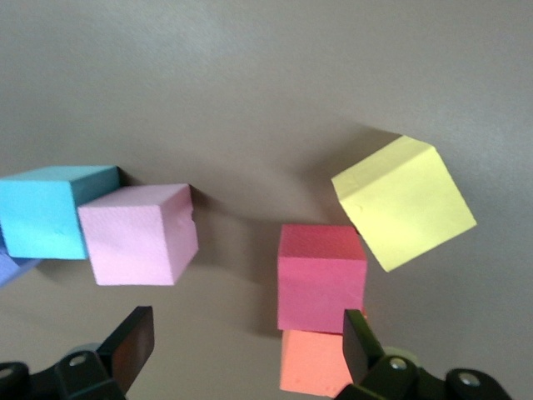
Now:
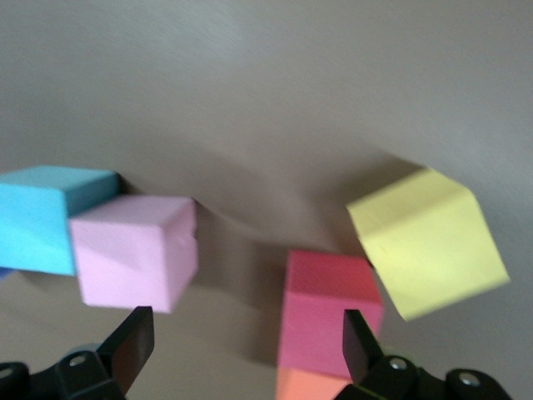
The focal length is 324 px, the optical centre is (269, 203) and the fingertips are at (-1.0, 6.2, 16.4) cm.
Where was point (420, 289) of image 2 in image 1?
[398, 241]
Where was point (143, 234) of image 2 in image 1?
[144, 214]
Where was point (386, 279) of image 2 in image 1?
[366, 235]
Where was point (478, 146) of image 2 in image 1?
[444, 109]
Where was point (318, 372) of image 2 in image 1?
[313, 331]
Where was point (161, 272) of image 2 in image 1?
[164, 247]
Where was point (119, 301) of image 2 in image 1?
[128, 279]
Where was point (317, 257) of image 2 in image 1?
[306, 227]
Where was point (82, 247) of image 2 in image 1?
[91, 231]
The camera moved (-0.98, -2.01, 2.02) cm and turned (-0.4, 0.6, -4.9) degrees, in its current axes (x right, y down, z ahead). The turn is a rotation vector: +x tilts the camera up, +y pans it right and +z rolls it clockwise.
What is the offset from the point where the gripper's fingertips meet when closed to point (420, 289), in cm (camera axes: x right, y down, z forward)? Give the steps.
Same point in image 1: (398, 241)
Lens distortion: small
With the camera's turn undone = (398, 241) rotated by (0.4, -0.6, 4.9) degrees = (390, 249)
Shift in y = 249 - 289 = -40 px
Pixels from centre = 249 - 203 = 46 px
Depth = (focal length * move down - pixels from centre * move ahead) / shift = (324 * (-2.01) - 46 * 2.02) / (-40) = (-651.24 - 92.92) / (-40) = -744.16 / (-40) = 18.6 cm
Right of the camera = (x - centre x) * depth / focal length = (420 - 269) * 18.6 / 324 = 8.7 cm
Down from the camera = (y - centre y) * depth / focal length = (289 - 203) * 18.6 / 324 = 4.9 cm
Offset = (right, down, depth) - fingertips = (8.7, 4.9, 18.6) - (-1.0, 6.2, 16.4) = (9.7, -1.3, 2.2) cm
Between the fingers? no
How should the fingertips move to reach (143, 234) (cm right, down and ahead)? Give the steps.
Same point in image 1: (144, 214)
Lens distortion: small
With the camera's turn undone = (144, 214) rotated by (0.4, -0.6, 4.9) degrees = (140, 201)
Shift in y = 201 - 234 = -33 px
Pixels from centre = 201 - 203 = -2 px
Depth = (focal length * move down - pixels from centre * move ahead) / shift = (324 * (-2.01) - (-2) * 2.02) / (-33) = (-651.24 - (-4.04)) / (-33) = -647.2 / (-33) = 19.6 cm
Right of the camera = (x - centre x) * depth / focal length = (143 - 269) * 19.6 / 324 = -7.6 cm
Down from the camera = (y - centre y) * depth / focal length = (234 - 203) * 19.6 / 324 = 1.9 cm
Offset = (right, down, depth) - fingertips = (-7.6, 1.9, 19.6) - (-1.0, 6.2, 16.4) = (-6.6, -4.3, 3.2) cm
Between the fingers? no
